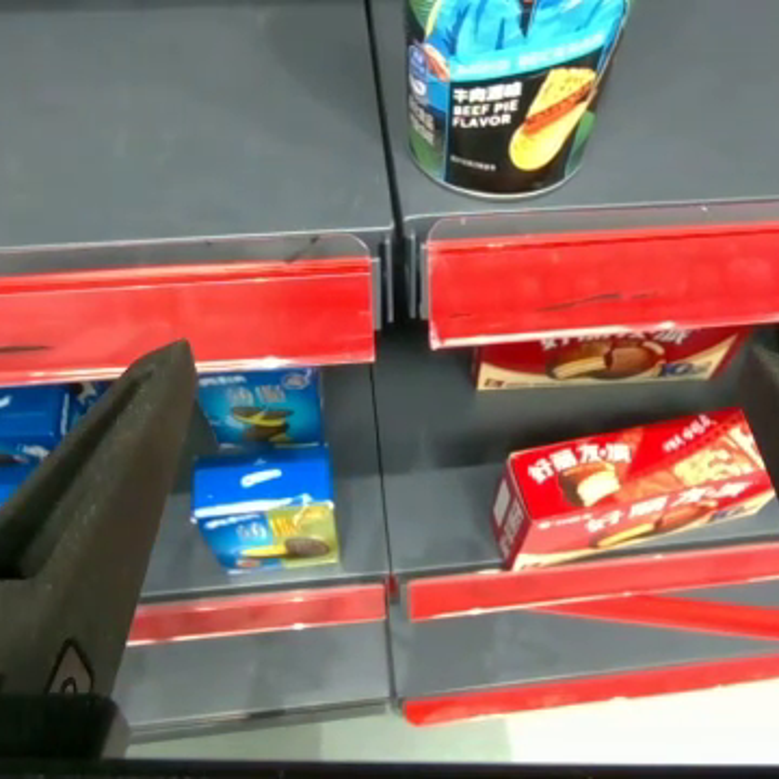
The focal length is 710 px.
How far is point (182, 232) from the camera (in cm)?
24.0
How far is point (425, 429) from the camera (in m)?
0.66
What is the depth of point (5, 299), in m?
0.23
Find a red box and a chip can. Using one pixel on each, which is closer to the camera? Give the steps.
Red box: at (600, 494), depth ≈ 51.9 cm
Chip can: at (507, 57), depth ≈ 20.7 cm
Depths: 20.7 < 51.9
Closer: chip can
